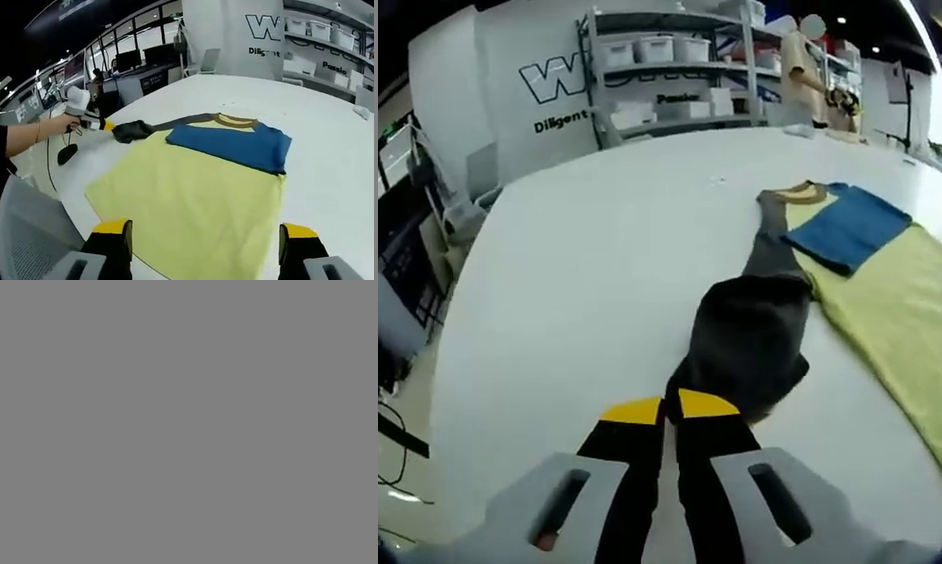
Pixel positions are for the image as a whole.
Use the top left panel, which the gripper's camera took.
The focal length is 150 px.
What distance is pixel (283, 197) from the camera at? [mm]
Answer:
210 mm.
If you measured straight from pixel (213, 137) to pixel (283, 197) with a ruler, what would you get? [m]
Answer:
0.220 m.
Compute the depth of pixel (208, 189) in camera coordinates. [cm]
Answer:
25.3 cm.
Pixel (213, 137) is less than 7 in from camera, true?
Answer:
No.
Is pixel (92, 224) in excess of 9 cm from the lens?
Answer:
Yes.
